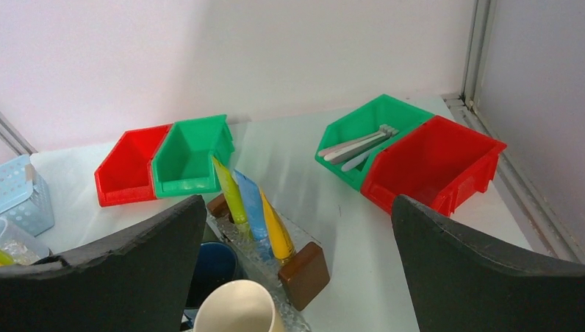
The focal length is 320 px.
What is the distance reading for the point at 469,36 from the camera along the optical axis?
25.26 inches

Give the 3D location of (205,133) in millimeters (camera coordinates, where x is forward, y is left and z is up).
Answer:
(689, 188, 70)

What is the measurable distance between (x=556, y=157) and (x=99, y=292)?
1.897 feet

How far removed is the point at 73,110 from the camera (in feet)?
2.69

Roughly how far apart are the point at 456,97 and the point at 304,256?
0.57m

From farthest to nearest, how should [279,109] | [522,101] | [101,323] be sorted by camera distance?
[279,109] → [522,101] → [101,323]

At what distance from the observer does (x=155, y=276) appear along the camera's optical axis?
0.10m

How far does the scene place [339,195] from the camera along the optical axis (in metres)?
0.53

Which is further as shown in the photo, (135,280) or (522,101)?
(522,101)

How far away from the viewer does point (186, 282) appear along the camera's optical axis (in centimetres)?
12.5

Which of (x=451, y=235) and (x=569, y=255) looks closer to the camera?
(x=451, y=235)

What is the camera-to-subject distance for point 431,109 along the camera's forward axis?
26.53 inches

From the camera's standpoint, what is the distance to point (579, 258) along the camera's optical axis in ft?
1.33

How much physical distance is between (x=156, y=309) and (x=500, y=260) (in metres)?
0.10

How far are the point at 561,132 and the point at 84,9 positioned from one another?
88.8 centimetres

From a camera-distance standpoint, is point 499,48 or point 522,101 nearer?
point 522,101

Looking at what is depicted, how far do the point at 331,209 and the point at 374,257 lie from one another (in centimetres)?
10.7

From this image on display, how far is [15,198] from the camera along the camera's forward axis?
735 mm

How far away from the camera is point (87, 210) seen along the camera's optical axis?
0.64 meters

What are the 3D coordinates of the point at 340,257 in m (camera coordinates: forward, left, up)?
(0.443, -0.068, -0.128)

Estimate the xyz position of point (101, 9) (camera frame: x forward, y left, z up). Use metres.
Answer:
(0.652, 0.395, 0.323)

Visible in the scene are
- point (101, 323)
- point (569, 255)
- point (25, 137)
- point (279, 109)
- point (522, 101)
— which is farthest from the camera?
point (25, 137)

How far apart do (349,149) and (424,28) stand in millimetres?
321
